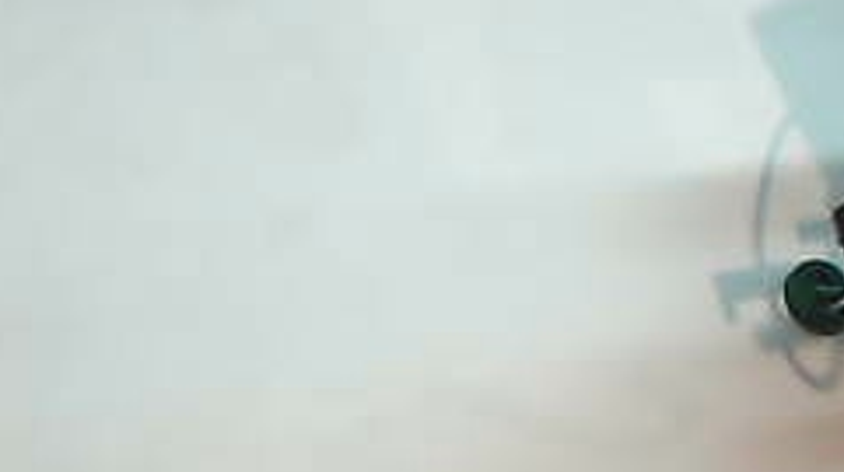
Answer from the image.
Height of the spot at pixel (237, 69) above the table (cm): 0.0
